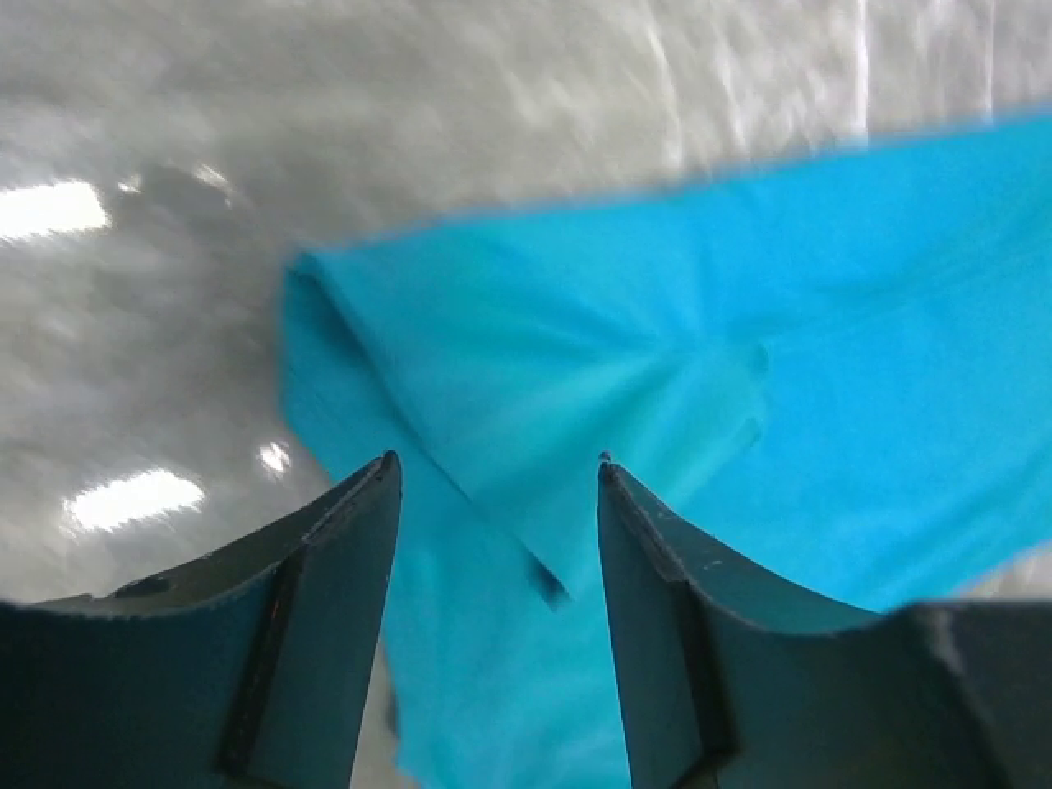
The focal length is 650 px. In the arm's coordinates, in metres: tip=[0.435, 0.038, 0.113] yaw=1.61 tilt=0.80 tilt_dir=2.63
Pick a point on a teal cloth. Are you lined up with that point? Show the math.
Teal cloth: at (809, 344)
Spot straight below the gripper: (384, 393)
Error right in the image ≈ 0.230 m
Error up in the image ≈ 0.004 m
Image right, in the arm's axes = (cos(yaw), sin(yaw)) = (cos(1.61), sin(1.61)) = (-0.039, 0.999)
Image up, in the arm's axes = (-sin(yaw), cos(yaw)) = (-0.999, -0.039)
Move = error right × image right + error up × image up = 0.230 × (-0.039, 0.999) + 0.004 × (-0.999, -0.039) = (-0.013, 0.230) m
Target = tip + move = (0.435, 0.038) + (-0.013, 0.230) = (0.422, 0.268) m
Length of the move = √((-0.013)² + 0.230²) = 0.230 m
Lined up (within 0.02 m)? 0.230 ≥ 0.02, so no
